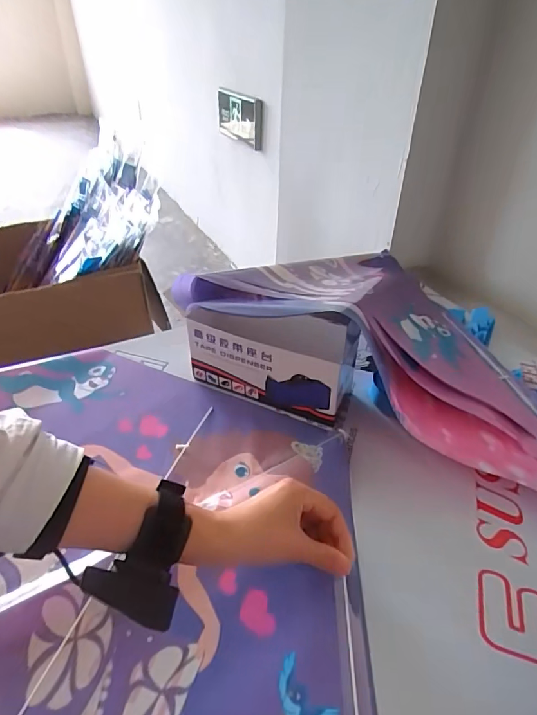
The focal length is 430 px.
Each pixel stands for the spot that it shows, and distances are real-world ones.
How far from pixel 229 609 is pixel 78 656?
0.404ft

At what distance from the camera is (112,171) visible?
3.774 ft

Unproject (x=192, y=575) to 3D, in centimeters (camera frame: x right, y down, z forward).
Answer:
(-6.9, 19.8, 39.3)

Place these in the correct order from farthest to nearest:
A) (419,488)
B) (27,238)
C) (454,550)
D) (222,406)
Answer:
(27,238), (222,406), (419,488), (454,550)

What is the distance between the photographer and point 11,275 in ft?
4.205

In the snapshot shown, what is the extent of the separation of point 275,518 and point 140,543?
0.343 feet

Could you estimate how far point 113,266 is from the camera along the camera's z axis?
3.332ft

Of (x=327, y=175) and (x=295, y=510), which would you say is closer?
(x=295, y=510)

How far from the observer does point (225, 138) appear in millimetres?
1790

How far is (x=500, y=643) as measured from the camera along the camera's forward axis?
361mm

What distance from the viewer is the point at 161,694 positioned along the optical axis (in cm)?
32.8

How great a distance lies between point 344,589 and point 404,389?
21.3cm

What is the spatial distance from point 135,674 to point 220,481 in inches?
7.40

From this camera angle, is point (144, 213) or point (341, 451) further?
point (144, 213)

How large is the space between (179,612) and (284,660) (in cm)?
9.5

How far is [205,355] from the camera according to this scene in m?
0.570

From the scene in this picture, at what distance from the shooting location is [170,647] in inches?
13.88

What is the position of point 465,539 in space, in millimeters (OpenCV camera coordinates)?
(203, 187, 446)

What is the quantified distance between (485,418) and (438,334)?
0.504ft

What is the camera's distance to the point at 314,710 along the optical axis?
0.322 m

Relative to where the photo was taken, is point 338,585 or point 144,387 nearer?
point 338,585

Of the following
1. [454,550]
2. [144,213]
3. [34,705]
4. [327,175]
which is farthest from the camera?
[327,175]

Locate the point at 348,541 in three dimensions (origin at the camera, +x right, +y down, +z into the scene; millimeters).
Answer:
(69, 160, 378)
